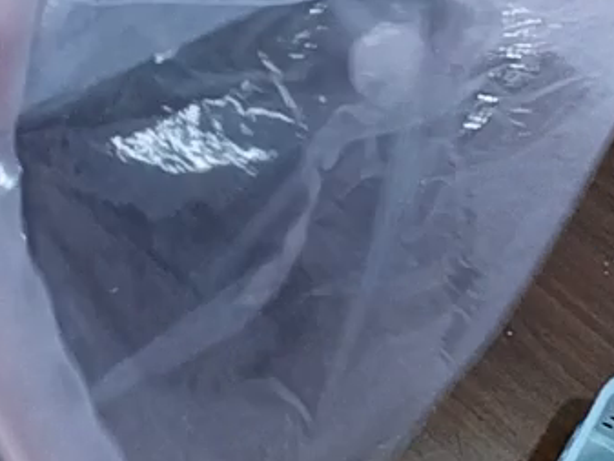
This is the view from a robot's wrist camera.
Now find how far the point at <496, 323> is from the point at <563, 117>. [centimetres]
19.0 cm

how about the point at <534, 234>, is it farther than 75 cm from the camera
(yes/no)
No

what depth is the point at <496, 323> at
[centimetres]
41.3 cm

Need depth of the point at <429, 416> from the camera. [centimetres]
39.1 cm

